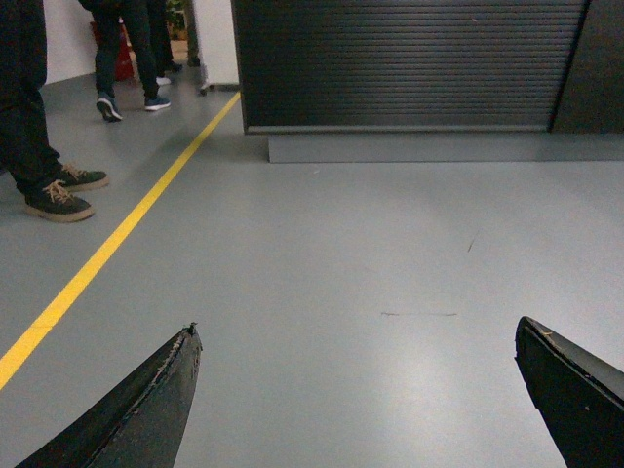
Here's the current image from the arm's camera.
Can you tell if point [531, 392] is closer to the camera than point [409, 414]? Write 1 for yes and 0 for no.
1

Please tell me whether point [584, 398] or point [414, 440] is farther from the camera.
point [414, 440]

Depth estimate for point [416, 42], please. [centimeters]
about 159.0 cm

